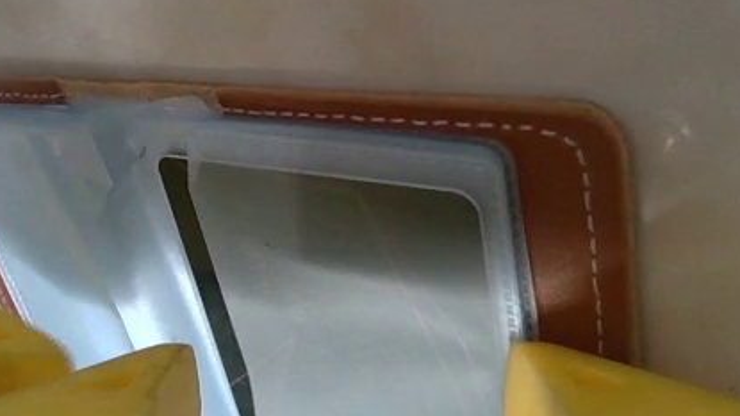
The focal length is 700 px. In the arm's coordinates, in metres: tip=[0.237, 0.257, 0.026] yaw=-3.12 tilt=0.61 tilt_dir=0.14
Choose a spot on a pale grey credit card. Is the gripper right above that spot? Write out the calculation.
Pale grey credit card: pixel (350, 282)
Spot straight below the gripper: (404, 316)
Gap right in the image ≈ -0.009 m
Gap up in the image ≈ 0.002 m
Image right, in the arm's axes = (cos(yaw), sin(yaw)) = (cos(-3.12), sin(-3.12)) = (-1.000, -0.022)
Image up, in the arm's axes = (-sin(yaw), cos(yaw)) = (0.022, -1.000)
Move = gap right · image right + gap up · image up = -0.009 · (-1.000, -0.022) + 0.002 · (0.022, -1.000) = (0.009, -0.002) m
Goal = tip + move = (0.237, 0.257) + (0.009, -0.002) = (0.246, 0.255) m
Length of the move = √(0.009² + (-0.002)²) = 0.009 m
Lined up (within 0.02 m)? 0.009 < 0.02, so yes
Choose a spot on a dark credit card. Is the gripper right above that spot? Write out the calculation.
Dark credit card: pixel (216, 318)
Spot straight below the gripper: (404, 316)
Gap right in the image ≈ -0.038 m
Gap up in the image ≈ -0.021 m
Image right, in the arm's axes = (cos(yaw), sin(yaw)) = (cos(-3.12), sin(-3.12)) = (-1.000, -0.022)
Image up, in the arm's axes = (-sin(yaw), cos(yaw)) = (0.022, -1.000)
Move = gap right · image right + gap up · image up = -0.038 · (-1.000, -0.022) + (-0.021) · (0.022, -1.000) = (0.038, 0.022) m
Goal = tip + move = (0.237, 0.257) + (0.038, 0.022) = (0.275, 0.279) m
Length of the move = √(0.038² + 0.022²) = 0.044 m
Lined up (within 0.02 m)? 0.044 ≥ 0.02, so no
